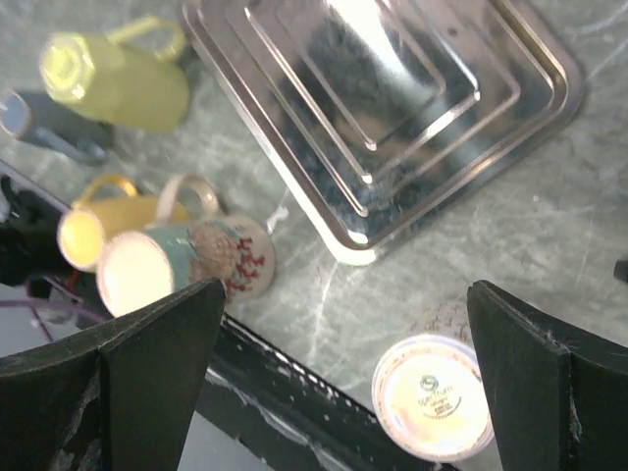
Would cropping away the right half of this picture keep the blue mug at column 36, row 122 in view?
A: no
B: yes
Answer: B
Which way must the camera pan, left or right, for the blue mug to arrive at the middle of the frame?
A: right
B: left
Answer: B
